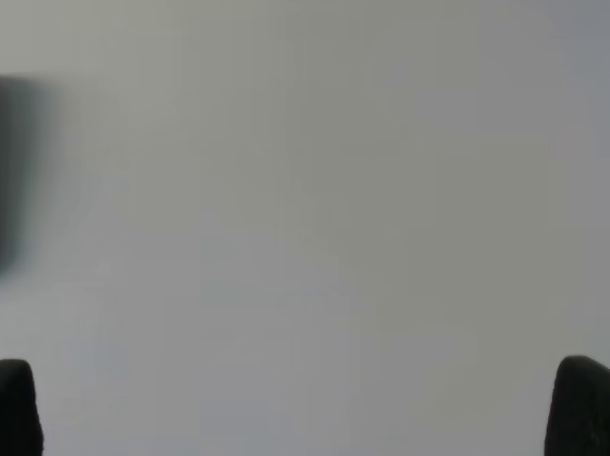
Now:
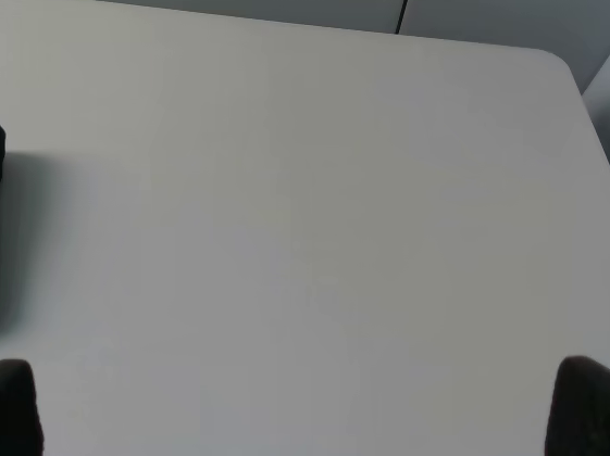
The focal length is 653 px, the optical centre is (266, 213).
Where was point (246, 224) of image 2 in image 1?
[250, 151]
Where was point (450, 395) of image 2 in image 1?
[464, 330]
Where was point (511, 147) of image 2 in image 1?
[536, 57]
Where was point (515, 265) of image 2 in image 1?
[536, 190]
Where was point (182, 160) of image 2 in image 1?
[179, 80]
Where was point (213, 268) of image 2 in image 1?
[216, 200]
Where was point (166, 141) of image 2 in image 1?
[162, 60]
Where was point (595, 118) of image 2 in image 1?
out of view
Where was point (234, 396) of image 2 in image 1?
[240, 335]
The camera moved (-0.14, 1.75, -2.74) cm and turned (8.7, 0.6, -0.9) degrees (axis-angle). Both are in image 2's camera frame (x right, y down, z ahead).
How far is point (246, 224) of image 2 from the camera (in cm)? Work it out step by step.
Match in image 1: (250, 151)
Lens distortion: small
Without the rotation = (250, 151) rotated by (-8.7, -0.6, 0.9) degrees = (243, 250)
Shift in y = 250 − 224 = 26 px
Pixels from centre = 250 − 213 = 37 px
Depth = (focal length × move down − pixels from centre × move ahead) / shift = (653 × 1.75 − 37 × (-2.74)) / 26 = (1142.75 − (-101.38)) / 26 = 1244.13 / 26 = 47.9 cm
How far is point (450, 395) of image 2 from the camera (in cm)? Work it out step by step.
Match in image 1: (464, 330)
Lens distortion: small
Without the rotation = (464, 330) rotated by (-8.7, -0.6, 0.9) degrees = (462, 439)
Shift in y = 439 − 395 = 44 px
Pixels from centre = 439 − 213 = 226 px
Depth = (focal length × move down − pixels from centre × move ahead) / shift = (653 × 1.75 − 226 × (-2.74)) / 44 = (1142.75 − (-619.24)) / 44 = 1761.99 / 44 = 40.0 cm
